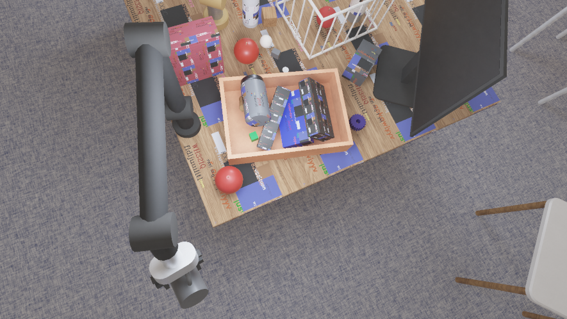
Camera-to-gear at <359, 120> range in m? Number only.
1.068
Say the depth of the box at <275, 118>. Use m. Number only.
0.978
What's the distance from my viewpoint to the jar at <255, 100> in m? Number only.
0.920
Camera-to-point at <367, 248> range in m? Number only.
1.649
